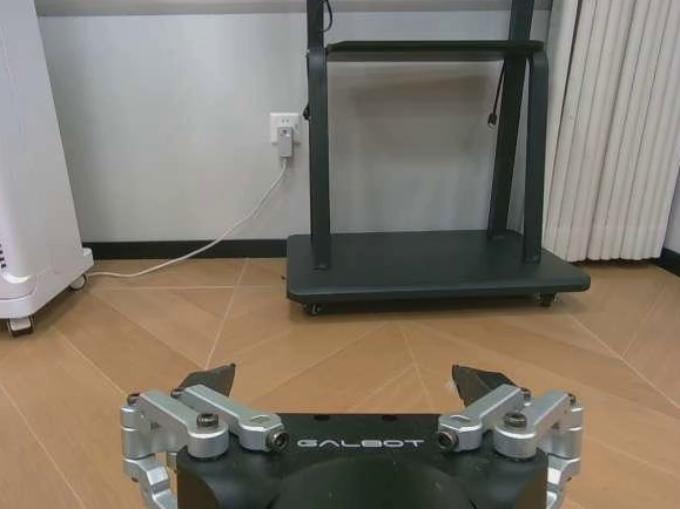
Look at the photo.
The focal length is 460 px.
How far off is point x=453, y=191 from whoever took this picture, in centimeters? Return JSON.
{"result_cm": 143}
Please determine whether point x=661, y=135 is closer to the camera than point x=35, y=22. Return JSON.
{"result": false}
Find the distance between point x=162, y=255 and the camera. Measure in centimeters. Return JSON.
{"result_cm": 143}
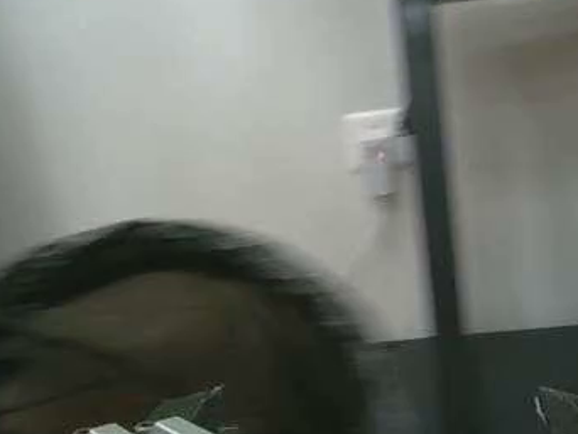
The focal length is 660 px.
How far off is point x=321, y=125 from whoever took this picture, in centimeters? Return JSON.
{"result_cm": 100}
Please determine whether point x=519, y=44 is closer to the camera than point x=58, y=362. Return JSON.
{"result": false}
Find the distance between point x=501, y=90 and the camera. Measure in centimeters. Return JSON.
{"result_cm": 92}
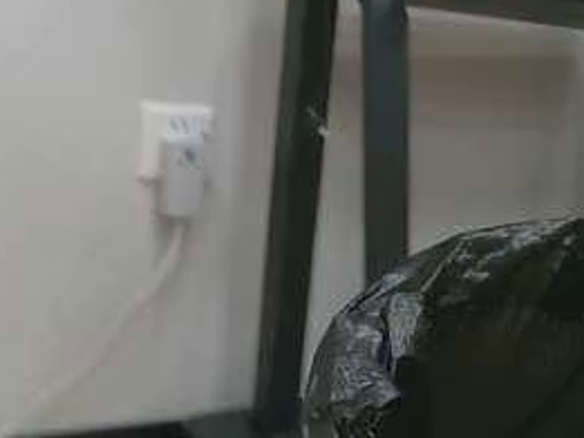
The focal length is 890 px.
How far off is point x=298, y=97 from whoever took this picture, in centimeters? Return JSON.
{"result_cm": 89}
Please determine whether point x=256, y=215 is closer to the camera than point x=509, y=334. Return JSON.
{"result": false}
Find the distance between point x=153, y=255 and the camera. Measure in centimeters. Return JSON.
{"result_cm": 100}
